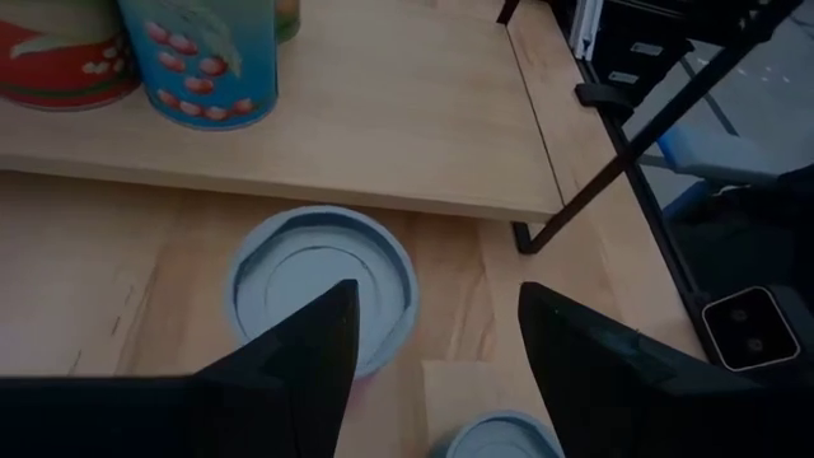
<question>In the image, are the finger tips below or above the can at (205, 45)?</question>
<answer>Below</answer>
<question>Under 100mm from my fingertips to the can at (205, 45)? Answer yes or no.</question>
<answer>No</answer>
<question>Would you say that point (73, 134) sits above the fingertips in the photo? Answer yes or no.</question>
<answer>Yes</answer>
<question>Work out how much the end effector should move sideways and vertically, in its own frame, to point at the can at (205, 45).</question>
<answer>Left: 96mm and up: 71mm</answer>
